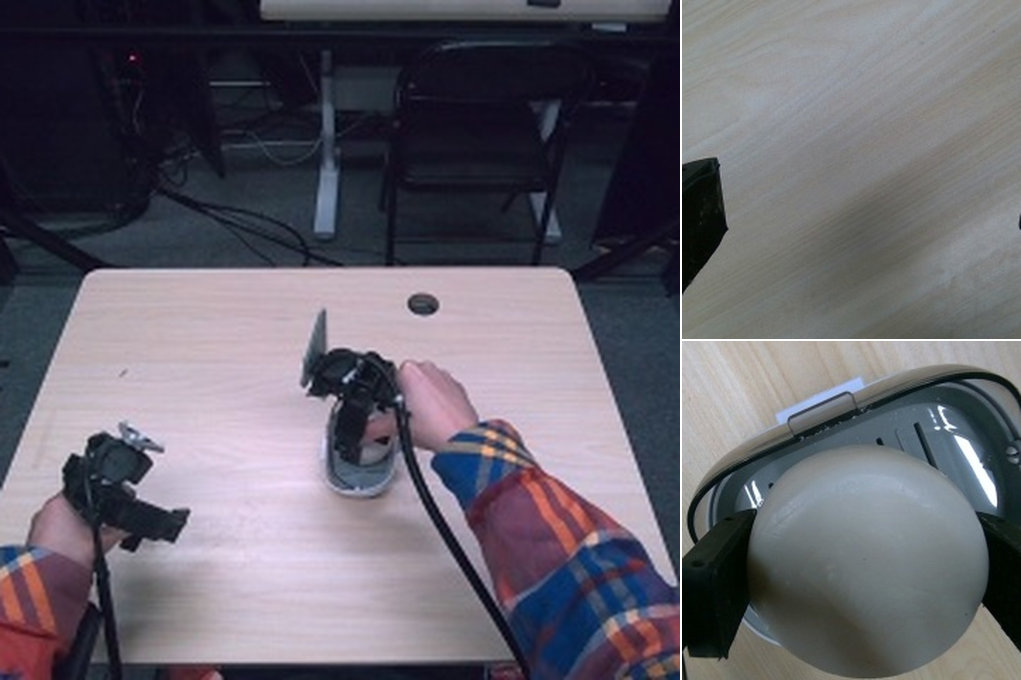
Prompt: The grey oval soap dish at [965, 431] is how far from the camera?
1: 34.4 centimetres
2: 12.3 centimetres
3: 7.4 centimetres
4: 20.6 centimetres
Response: 2

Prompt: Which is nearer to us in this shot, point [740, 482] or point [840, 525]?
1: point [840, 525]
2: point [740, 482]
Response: 1

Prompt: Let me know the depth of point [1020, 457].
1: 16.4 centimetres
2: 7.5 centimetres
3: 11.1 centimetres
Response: 3

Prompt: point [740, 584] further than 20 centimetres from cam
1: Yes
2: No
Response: 2

